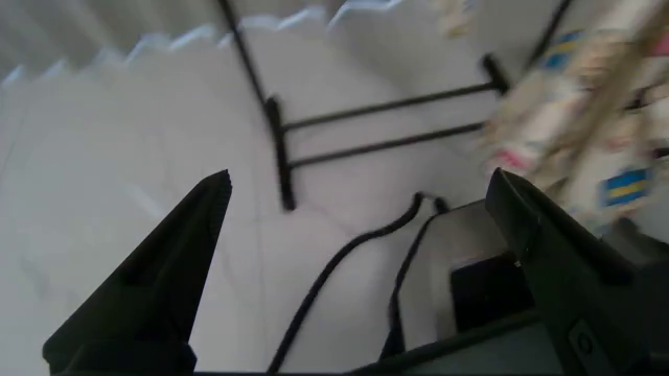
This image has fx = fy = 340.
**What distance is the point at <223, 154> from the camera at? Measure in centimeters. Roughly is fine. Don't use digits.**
One hundred two centimetres.

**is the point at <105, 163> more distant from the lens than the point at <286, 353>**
Yes.

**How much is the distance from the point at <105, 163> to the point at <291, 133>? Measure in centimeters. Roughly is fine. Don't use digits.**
Fifty-eight centimetres.

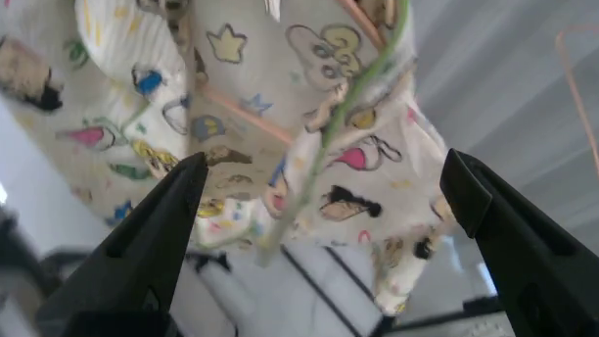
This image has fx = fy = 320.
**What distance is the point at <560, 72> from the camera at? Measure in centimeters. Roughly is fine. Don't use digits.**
Eighty-seven centimetres.

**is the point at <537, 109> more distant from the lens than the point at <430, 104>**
No.

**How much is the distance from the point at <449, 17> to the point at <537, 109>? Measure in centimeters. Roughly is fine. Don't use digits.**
Thirty-nine centimetres.

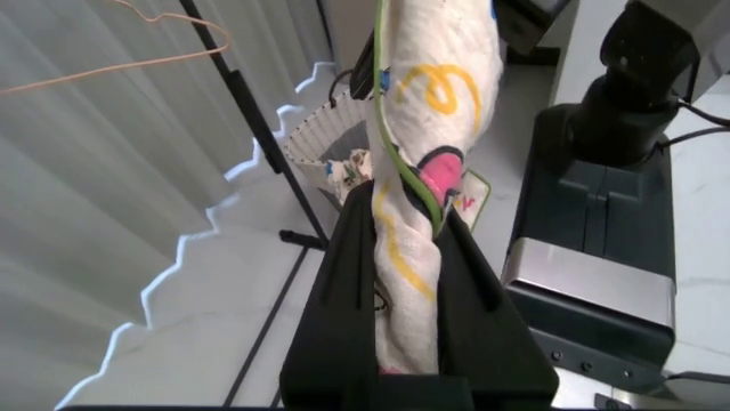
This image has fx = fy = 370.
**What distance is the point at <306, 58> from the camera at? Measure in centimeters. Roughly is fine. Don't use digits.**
One hundred eighty-nine centimetres.

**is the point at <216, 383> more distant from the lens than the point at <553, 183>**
Yes.

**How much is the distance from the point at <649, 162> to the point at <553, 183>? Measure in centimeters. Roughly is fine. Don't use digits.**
Eleven centimetres.

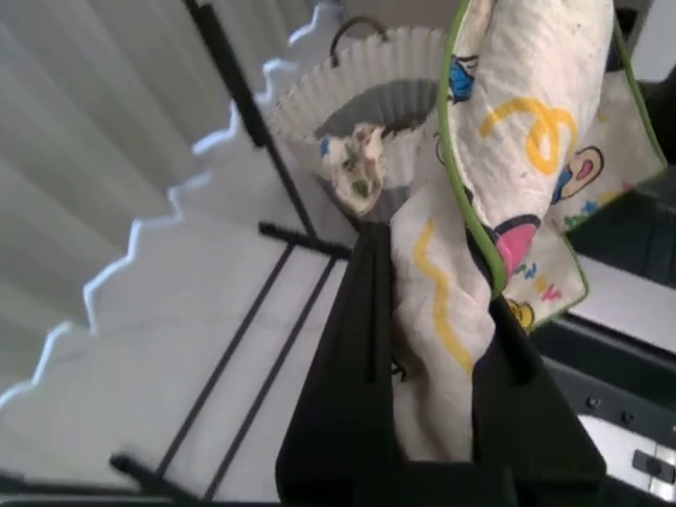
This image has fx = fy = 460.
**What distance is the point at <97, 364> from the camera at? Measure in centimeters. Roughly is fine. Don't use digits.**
One hundred twenty-eight centimetres.

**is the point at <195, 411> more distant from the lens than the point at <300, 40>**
No.

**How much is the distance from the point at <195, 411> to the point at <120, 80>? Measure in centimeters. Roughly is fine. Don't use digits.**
Eighty-nine centimetres.

